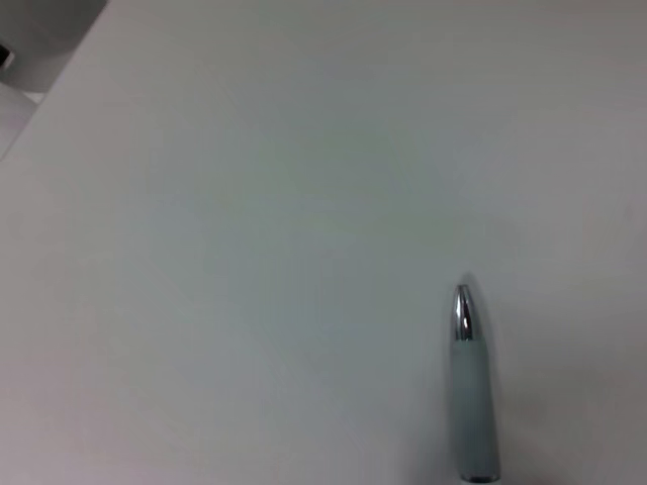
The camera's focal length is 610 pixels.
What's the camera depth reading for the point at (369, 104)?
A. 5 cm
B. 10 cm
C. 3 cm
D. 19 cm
D
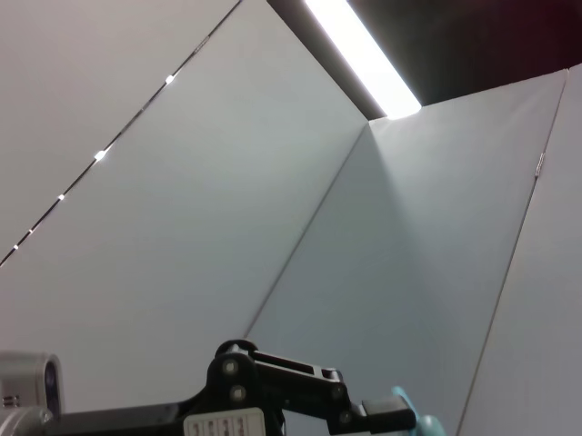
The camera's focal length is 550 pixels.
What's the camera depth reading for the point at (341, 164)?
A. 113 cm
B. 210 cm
A
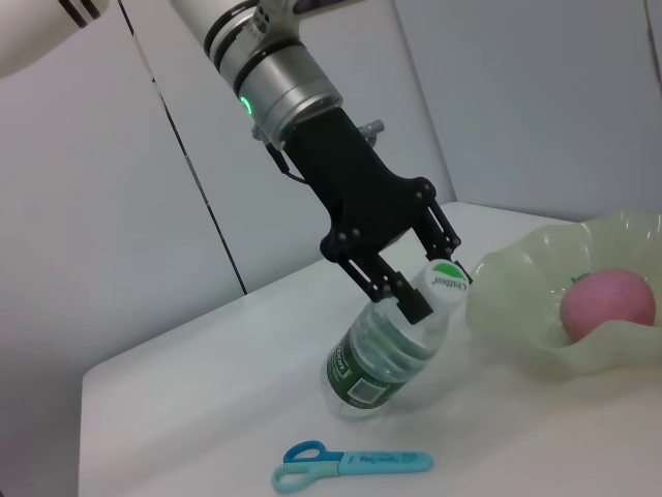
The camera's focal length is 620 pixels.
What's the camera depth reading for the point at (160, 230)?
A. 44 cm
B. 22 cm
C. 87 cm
C
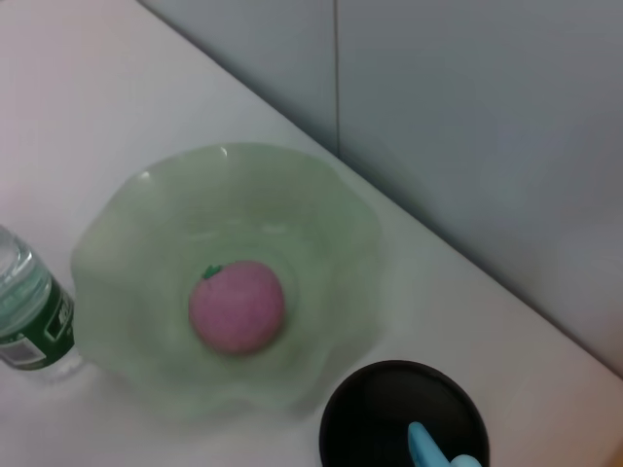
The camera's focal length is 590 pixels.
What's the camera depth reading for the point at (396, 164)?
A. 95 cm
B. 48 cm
B
